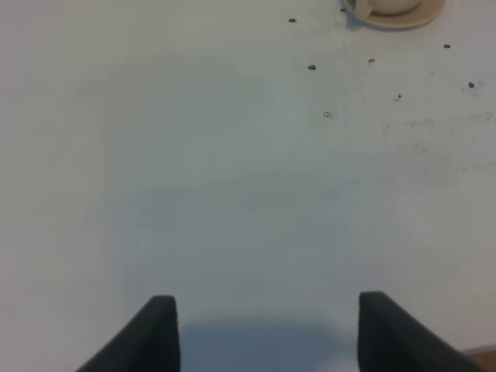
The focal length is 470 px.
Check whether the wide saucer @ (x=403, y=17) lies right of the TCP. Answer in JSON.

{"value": true}

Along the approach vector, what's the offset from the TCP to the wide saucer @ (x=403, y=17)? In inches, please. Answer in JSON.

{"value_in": 16.5}

